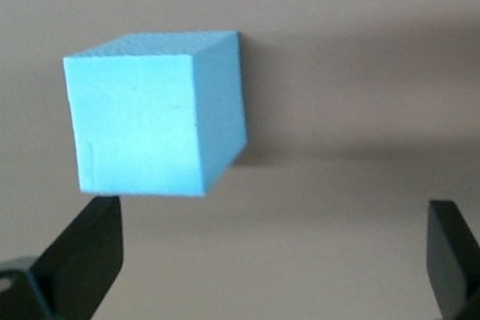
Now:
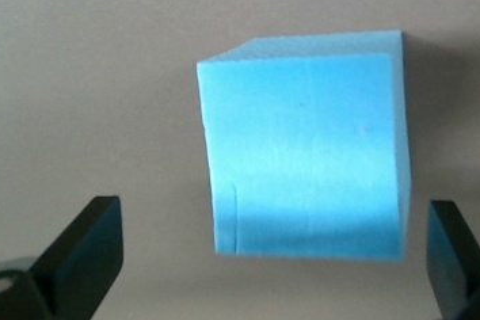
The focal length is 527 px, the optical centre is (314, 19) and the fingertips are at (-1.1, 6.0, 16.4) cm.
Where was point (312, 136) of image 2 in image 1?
[142, 111]
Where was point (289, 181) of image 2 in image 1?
[128, 141]
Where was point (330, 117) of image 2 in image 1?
[154, 98]
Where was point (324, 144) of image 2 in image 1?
[150, 117]
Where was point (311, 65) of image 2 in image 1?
[140, 62]
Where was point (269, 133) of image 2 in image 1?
[114, 109]
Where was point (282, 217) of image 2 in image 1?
[123, 167]
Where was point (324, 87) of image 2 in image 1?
[149, 77]
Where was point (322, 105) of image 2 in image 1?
[148, 89]
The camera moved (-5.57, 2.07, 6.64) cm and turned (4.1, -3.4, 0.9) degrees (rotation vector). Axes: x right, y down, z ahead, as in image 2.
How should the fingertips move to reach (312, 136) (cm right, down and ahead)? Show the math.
Match in image 1: (142, 111)
Lens distortion: small
Without the rotation = (142, 111) rotated by (-4.1, 3.4, -0.9) degrees = (175, 151)
Parallax in x = 175 - 312 = -137 px
Pixels from centre = 175 - 314 = -139 px
Depth = (focal length * move right - pixels from centre * move ahead) / parallax = (527 * (-5.57) - (-139) * 6.64) / (-137) = (-2935.39 - (-922.96)) / (-137) = -2012.43 / (-137) = 14.7 cm
Right of the camera = (x - centre x) * depth / focal length = (312 - 314) * 14.7 / 527 = -0.1 cm
Down from the camera = (y - centre y) * depth / focal length = (136 - 19) * 14.7 / 527 = 3.3 cm
Offset = (right, down, depth) - fingertips = (-0.1, 3.3, 14.7) - (-1.1, 6.0, 16.4) = (1.0, -2.7, -1.7) cm
Between the fingers? no
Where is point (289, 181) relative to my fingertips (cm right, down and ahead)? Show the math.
Match in image 1: (128, 141)
Lens distortion: small
Without the rotation = (128, 141) rotated by (-4.1, 3.4, -0.9) degrees = (161, 181)
Parallax in x = 161 - 289 = -128 px
Pixels from centre = 161 - 314 = -153 px
Depth = (focal length * move right - pixels from centre * move ahead) / parallax = (527 * (-5.57) - (-153) * 6.64) / (-128) = (-2935.39 - (-1015.92)) / (-128) = -1919.47 / (-128) = 15.0 cm
Right of the camera = (x - centre x) * depth / focal length = (289 - 314) * 15.0 / 527 = -0.7 cm
Down from the camera = (y - centre y) * depth / focal length = (181 - 19) * 15.0 / 527 = 4.6 cm
Offset = (right, down, depth) - fingertips = (-0.7, 4.6, 15.0) - (-1.1, 6.0, 16.4) = (0.4, -1.4, -1.4) cm
Between the fingers? maybe
